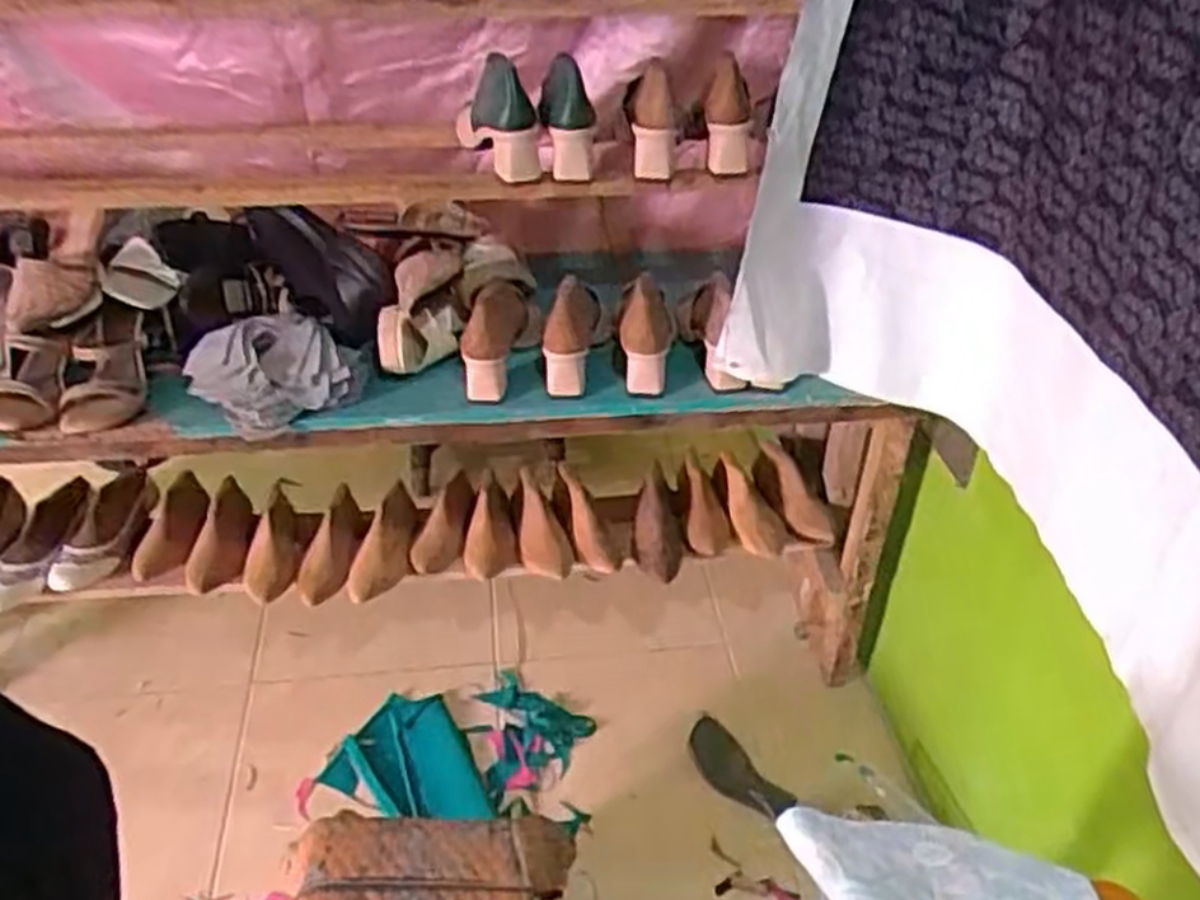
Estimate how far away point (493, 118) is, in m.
1.168
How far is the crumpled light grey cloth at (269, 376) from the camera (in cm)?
125.7
